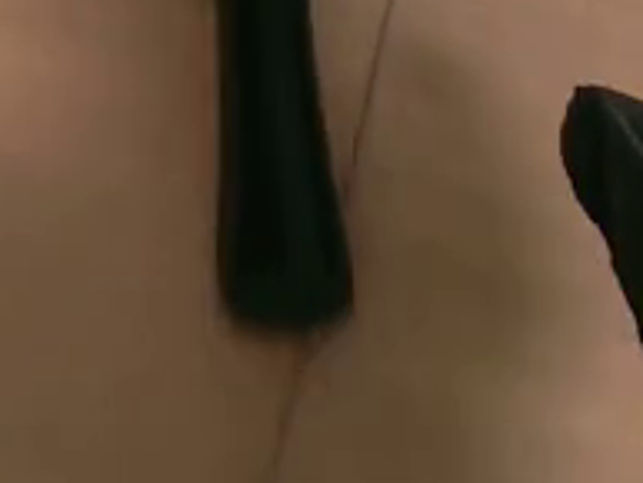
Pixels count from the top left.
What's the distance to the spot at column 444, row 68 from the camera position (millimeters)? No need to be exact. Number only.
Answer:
234
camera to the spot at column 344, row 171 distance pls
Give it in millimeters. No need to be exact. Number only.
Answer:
220
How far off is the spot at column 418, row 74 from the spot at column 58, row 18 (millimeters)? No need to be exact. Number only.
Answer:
75
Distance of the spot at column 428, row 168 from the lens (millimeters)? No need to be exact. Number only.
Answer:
223
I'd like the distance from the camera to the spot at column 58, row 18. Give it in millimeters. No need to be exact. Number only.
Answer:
217
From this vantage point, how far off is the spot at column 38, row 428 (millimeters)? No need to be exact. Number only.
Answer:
190
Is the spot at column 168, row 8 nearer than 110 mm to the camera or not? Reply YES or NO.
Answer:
NO.
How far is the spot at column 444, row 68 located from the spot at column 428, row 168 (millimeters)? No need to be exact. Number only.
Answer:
24
